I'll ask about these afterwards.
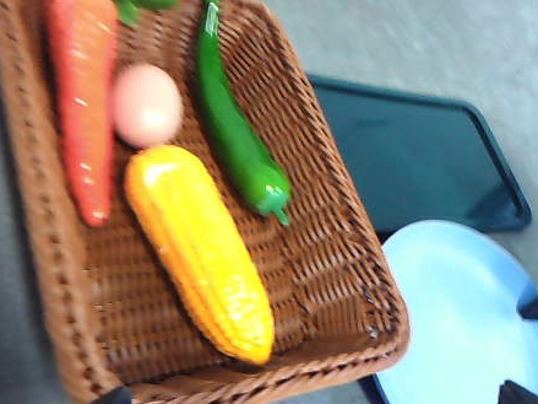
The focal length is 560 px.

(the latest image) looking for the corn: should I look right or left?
Left
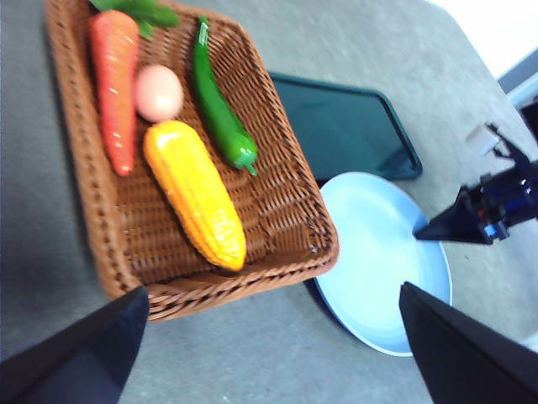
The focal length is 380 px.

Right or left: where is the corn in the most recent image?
Left
